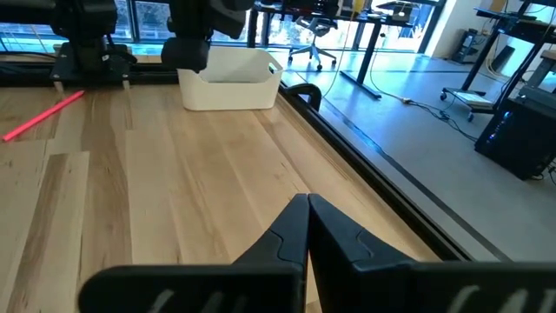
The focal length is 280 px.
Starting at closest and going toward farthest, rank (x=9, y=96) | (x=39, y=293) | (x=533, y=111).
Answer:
1. (x=39, y=293)
2. (x=9, y=96)
3. (x=533, y=111)

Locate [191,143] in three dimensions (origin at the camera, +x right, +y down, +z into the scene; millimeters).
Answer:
(-143, -21, 435)

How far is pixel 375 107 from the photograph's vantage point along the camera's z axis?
2.897m

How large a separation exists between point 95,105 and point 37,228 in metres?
0.265

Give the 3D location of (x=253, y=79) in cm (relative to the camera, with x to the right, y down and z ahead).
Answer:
(-6.9, -17.6, 63.9)

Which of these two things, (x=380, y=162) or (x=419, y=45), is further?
(x=419, y=45)

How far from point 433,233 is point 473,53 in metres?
5.765

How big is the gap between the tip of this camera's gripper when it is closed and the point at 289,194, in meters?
0.271

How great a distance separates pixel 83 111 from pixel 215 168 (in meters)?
0.254

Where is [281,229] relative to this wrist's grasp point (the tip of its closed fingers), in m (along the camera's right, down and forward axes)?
(-0.011, 0.001, -0.036)

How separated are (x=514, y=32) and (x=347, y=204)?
323.7 cm

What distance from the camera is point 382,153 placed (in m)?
2.198

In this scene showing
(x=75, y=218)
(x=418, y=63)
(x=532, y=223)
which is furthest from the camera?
(x=418, y=63)

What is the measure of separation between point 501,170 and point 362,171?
8.147 feet

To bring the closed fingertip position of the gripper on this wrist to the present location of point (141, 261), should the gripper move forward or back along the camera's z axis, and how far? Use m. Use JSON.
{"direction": "forward", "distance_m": 0.159}

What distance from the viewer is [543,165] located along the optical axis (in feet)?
7.006

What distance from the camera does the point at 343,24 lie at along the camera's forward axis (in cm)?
364.7

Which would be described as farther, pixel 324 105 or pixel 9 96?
pixel 324 105

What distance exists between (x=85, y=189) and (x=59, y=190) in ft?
0.084

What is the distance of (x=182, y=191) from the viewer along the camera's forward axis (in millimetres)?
351

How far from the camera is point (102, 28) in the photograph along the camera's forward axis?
1.617ft

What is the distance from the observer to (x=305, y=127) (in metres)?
0.536

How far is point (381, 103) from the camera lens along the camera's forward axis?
3007 mm

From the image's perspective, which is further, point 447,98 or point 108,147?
point 447,98

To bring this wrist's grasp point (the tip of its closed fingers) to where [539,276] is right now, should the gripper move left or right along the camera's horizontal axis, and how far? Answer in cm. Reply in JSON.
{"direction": "right", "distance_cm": 2.1}

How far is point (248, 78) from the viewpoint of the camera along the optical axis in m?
0.638

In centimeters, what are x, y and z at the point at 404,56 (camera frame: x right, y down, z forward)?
(211.2, -176.0, 488.3)
